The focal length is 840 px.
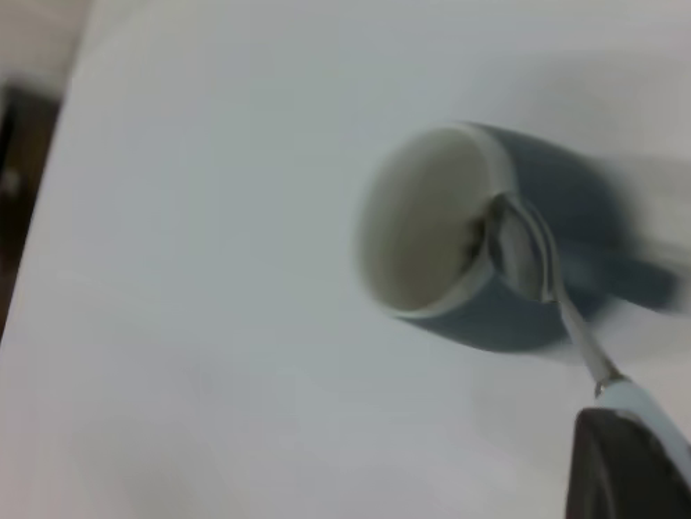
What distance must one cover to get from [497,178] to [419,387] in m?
0.156

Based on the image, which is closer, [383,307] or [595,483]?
[595,483]

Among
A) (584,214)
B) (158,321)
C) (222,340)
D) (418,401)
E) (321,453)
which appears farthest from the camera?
(158,321)

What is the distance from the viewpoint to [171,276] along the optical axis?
1.992 feet

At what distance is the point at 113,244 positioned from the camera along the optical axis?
67.9 cm

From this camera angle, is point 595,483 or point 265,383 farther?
point 265,383

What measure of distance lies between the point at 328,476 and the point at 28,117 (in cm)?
88.7

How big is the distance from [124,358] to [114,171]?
0.163 meters

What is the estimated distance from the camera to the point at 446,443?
0.403 meters

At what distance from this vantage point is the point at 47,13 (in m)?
0.763

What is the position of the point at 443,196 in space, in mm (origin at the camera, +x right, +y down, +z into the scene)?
(38, -25, 327)

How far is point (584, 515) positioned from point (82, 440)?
0.600 m

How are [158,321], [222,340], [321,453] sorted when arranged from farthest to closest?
[158,321] → [222,340] → [321,453]

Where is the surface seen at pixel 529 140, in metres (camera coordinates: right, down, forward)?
(0.070, -0.045, 0.323)

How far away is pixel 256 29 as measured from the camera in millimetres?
583

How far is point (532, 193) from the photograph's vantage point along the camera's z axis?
0.295 metres

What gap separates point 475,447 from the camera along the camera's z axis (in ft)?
1.280

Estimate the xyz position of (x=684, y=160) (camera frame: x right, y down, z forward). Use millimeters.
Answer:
(135, -40, 341)

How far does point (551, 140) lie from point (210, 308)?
270 mm

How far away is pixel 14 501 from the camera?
733 mm

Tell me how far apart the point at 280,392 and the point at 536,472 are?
178mm

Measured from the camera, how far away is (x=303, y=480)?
0.470 meters

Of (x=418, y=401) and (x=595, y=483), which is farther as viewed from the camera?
(x=418, y=401)
